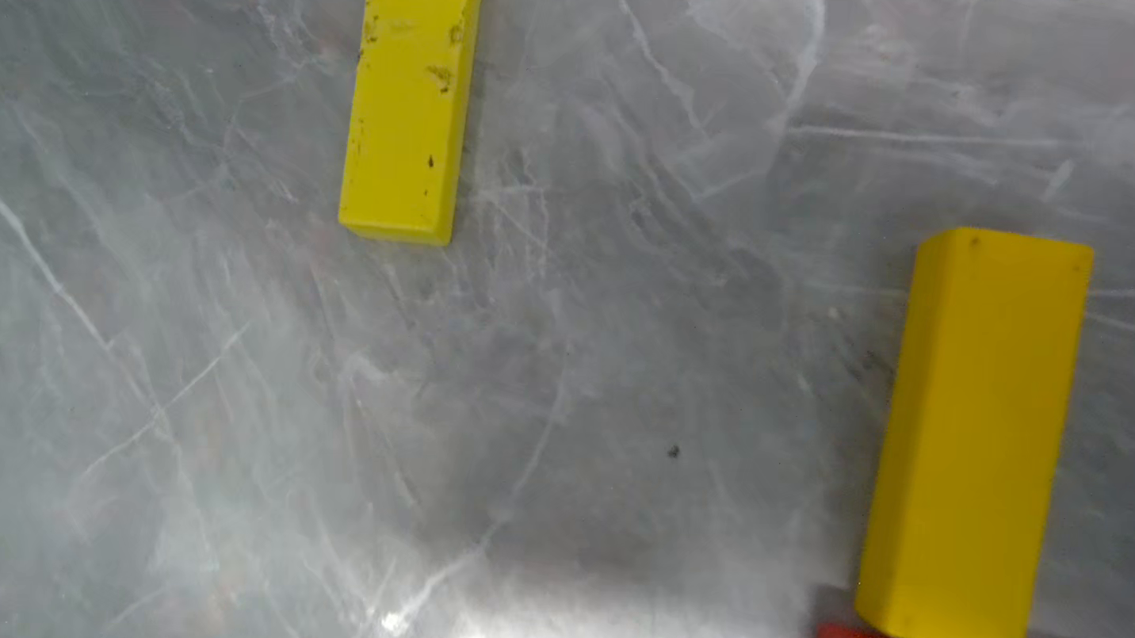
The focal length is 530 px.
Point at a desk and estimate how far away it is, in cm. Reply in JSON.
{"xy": [83, 355], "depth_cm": 17.0}
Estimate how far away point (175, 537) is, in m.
0.164
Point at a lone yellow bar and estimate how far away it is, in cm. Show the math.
Location: (412, 82)
Edges: (356, 72), (469, 86)
Size in the image = √((469 − 356)² + (86 − 72)²) = 114 px
True size ≈ 3.1 cm
Depth = focal length × true size / size in the image = 530 × 3.1 / 114 = 14.4 cm
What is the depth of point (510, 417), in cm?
15.0
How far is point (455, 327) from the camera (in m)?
0.153
